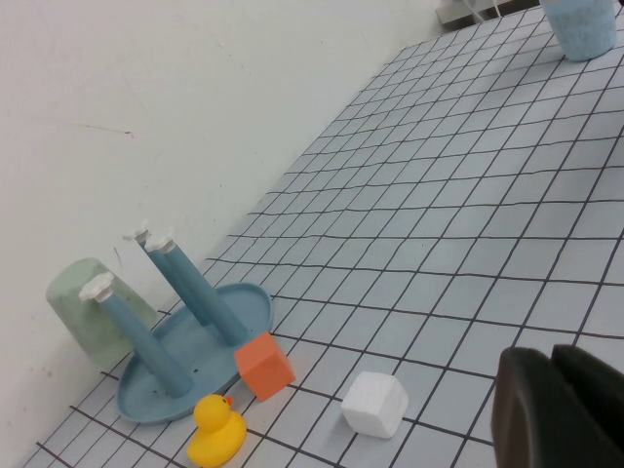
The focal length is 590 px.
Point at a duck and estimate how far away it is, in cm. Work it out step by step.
Pixel: (217, 439)
Endpoints: (198, 429), (245, 437)
Size in the image = √((245 − 198)² + (437 − 429)²) = 48 px
Physical size ≈ 3.8 cm
Depth = focal length × physical size / size in the image = 590 × 3.8 / 48 = 46.7 cm
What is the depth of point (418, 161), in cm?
75.1
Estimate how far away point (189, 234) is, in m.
0.809
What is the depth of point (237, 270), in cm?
75.1
